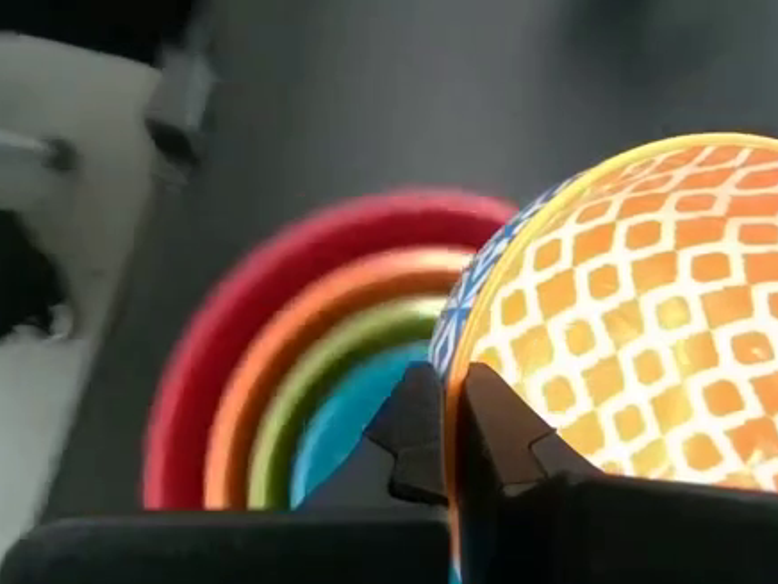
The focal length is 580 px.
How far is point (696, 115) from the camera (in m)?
0.403
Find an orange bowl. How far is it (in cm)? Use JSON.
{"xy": [400, 272], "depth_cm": 27.3}
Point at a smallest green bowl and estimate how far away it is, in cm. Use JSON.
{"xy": [395, 324], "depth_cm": 27.3}
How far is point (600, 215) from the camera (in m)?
0.142
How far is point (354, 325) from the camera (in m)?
0.269
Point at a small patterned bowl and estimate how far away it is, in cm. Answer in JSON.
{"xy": [702, 317], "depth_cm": 15.5}
